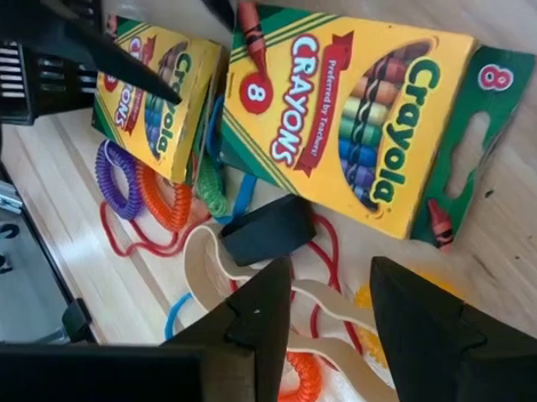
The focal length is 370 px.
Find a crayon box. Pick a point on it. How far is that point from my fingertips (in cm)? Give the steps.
Where the fingertips would meet: at (332, 270), depth ≈ 10.9 cm
Crayon box: at (355, 91), depth ≈ 13.4 cm
Forward = object depth - fingertip depth = 13.4 - 10.9 = 2.5 cm
Right of the fingertips ≈ 1.1 cm
Down from the fingertips ≈ -6.0 cm
Total distance = √(forward² + right² + down²) = √(2.5² + 1.1² + (-6.0)²) = 6.6 cm
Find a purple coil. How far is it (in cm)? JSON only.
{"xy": [127, 207], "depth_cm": 25.5}
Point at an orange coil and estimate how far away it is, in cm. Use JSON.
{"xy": [173, 216], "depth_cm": 22.1}
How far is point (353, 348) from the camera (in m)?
0.17
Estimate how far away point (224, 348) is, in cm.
5.7
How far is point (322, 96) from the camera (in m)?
0.14
